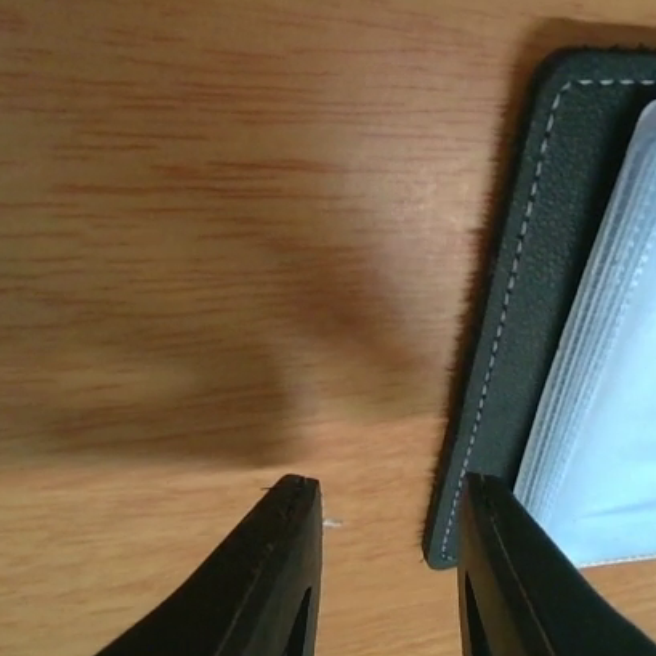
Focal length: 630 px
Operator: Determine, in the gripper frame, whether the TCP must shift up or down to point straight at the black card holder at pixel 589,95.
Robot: up
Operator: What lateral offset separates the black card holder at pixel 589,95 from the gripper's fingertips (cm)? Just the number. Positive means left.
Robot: -2.4
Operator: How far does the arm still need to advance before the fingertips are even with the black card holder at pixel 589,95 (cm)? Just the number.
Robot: 0.7
